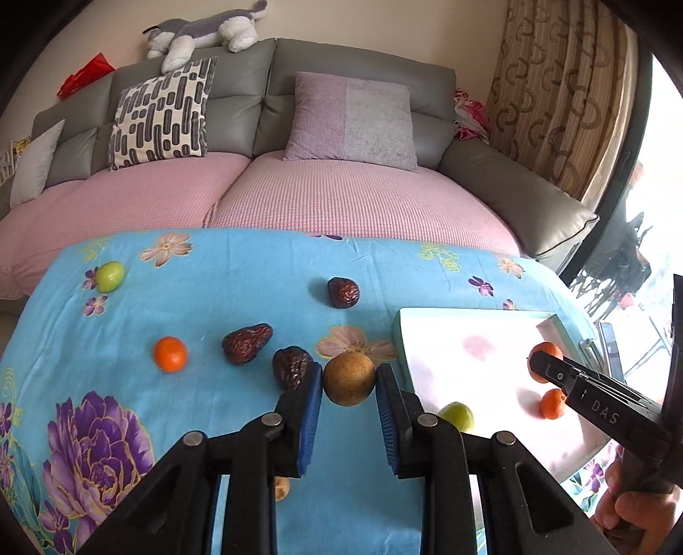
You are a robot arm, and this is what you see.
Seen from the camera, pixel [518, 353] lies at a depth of 29.2 cm.
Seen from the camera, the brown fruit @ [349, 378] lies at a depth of 11.2 cm.
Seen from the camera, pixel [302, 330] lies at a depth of 27.4 cm.
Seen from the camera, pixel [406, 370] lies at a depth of 23.1 cm.
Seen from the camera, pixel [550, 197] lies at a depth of 52.7 cm.
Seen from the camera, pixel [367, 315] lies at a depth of 30.4 cm.
